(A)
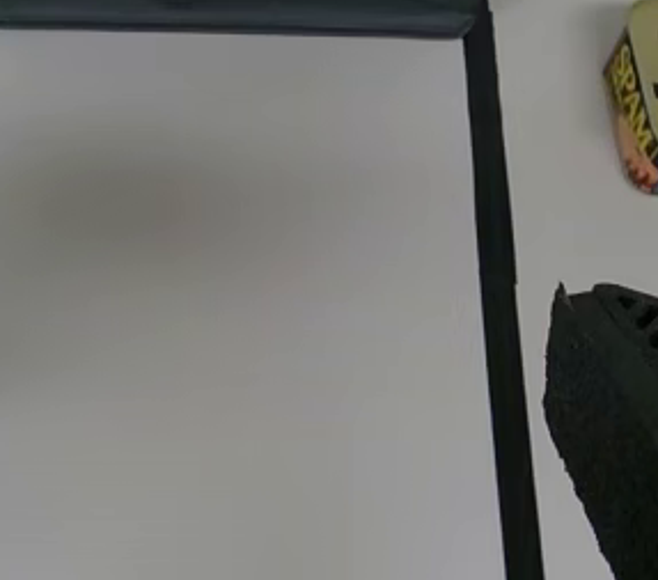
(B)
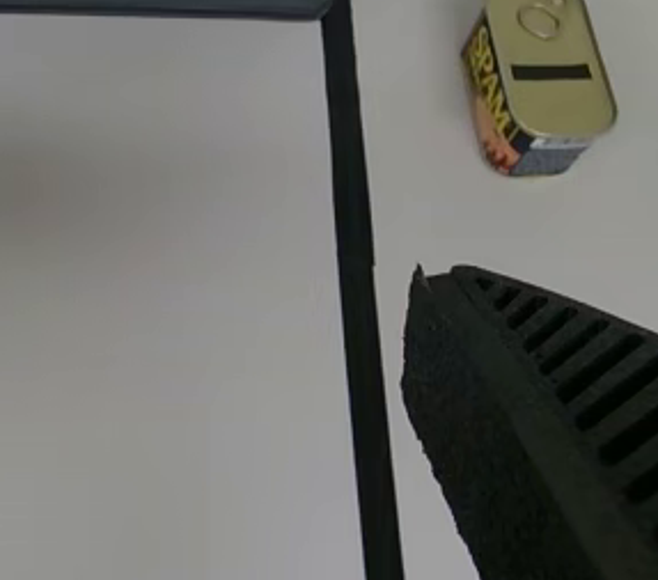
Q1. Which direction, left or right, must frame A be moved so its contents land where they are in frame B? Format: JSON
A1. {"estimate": "left"}

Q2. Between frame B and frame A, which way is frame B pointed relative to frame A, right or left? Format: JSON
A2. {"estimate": "right"}

